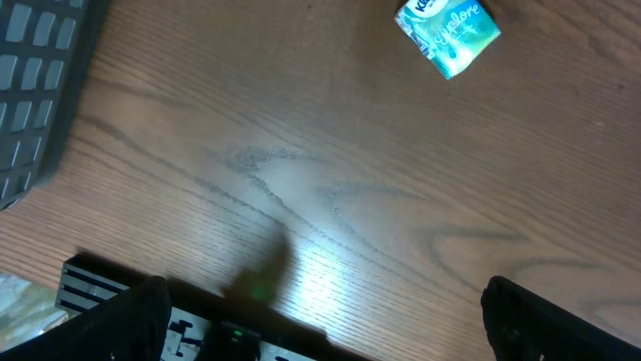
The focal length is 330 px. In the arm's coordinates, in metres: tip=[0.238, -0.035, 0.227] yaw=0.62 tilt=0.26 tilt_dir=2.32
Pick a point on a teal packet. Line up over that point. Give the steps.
Teal packet: pixel (451, 28)
Where the gripper would land: (328, 167)
Gap right in the picture ≈ 0.099 m
Gap up in the picture ≈ 0.125 m
Picture right, in the arm's axes = (cos(yaw), sin(yaw)) = (cos(0.62), sin(0.62)) = (0.814, 0.581)
Picture up, in the arm's axes = (-sin(yaw), cos(yaw)) = (-0.581, 0.814)
Move = gap right * picture right + gap up * picture up = 0.099 * (0.814, 0.581) + 0.125 * (-0.581, 0.814) = (0.008, 0.159) m
New position = tip + move = (0.238, -0.035) + (0.008, 0.159) = (0.246, 0.124) m
Distance to move = sqrt(0.008^2 + 0.159^2) = 0.159 m
Lined up before moving (within 0.02 m)? 0.159 >= 0.02, so no
